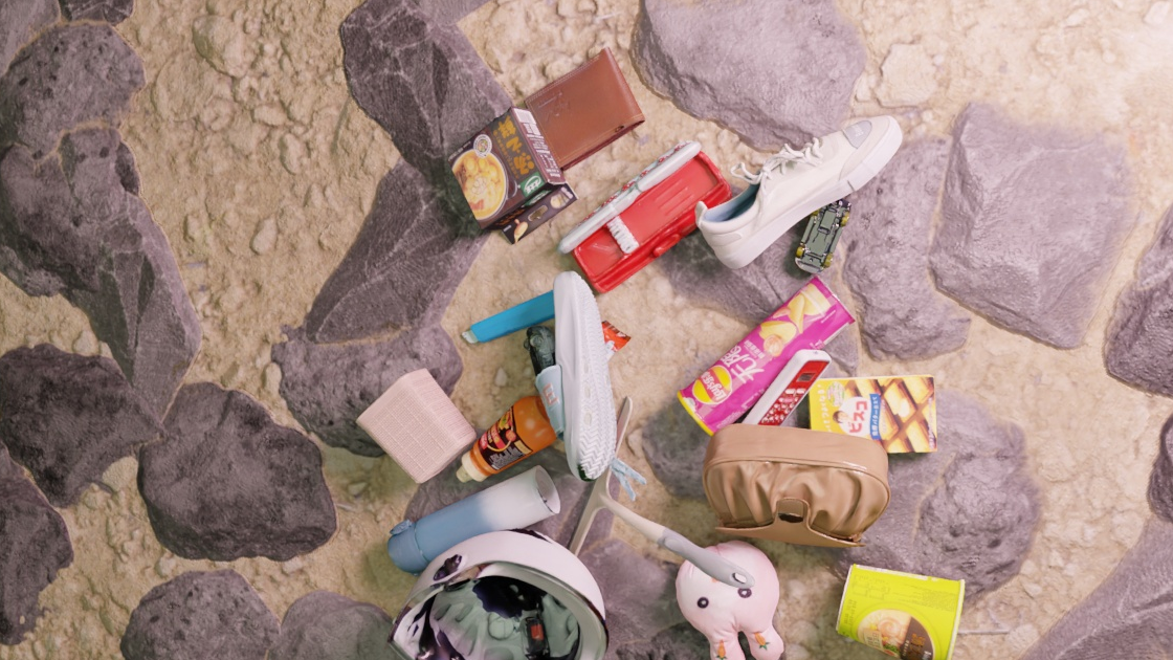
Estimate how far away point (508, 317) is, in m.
1.181
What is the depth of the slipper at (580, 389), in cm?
111.1
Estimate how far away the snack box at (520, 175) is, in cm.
115.4
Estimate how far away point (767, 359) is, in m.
1.069
